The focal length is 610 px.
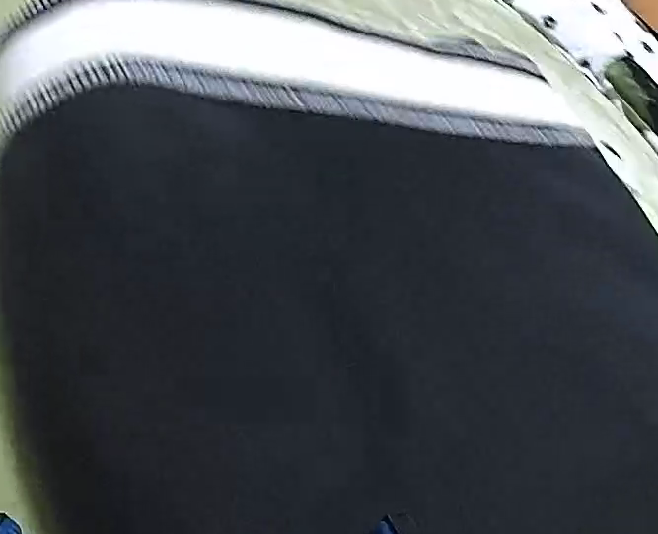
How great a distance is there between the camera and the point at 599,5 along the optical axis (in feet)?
3.460

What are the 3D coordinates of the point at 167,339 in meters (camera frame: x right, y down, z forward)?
(-0.036, 0.016, 0.131)

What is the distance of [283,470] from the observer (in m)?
0.124

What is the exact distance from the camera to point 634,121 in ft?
2.773

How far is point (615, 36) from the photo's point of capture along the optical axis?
0.987 meters

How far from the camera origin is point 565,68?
0.847m

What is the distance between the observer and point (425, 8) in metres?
0.656

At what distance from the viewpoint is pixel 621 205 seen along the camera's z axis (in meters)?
0.271

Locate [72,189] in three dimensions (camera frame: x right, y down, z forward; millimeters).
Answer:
(-64, -21, 144)

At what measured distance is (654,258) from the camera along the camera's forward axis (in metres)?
0.261

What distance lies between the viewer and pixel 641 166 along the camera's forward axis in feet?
2.240

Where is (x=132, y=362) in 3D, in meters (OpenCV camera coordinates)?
(-0.043, 0.020, 0.127)

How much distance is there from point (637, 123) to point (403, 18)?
0.479 metres
